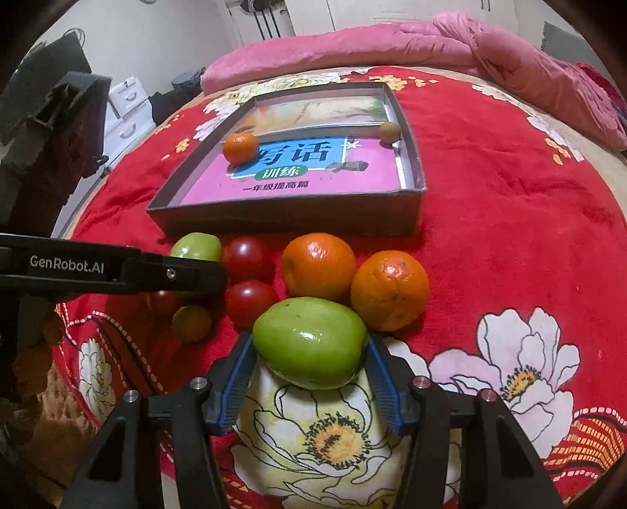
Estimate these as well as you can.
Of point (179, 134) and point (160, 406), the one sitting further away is point (179, 134).
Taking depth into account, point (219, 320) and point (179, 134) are 42.4 cm apart.
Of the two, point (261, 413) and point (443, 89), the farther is point (443, 89).
